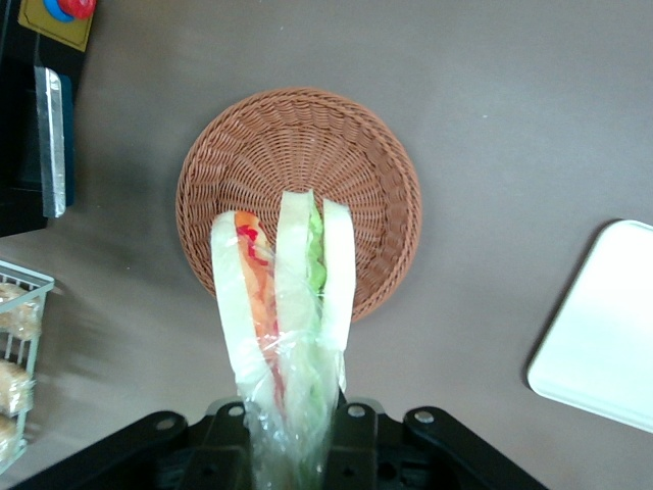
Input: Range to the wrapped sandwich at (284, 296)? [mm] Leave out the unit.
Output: 134
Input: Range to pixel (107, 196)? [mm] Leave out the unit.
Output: 529
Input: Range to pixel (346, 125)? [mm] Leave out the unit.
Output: 457
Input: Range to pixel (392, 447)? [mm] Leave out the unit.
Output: 105
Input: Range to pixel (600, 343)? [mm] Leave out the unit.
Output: 538
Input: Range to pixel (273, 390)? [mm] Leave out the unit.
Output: 117
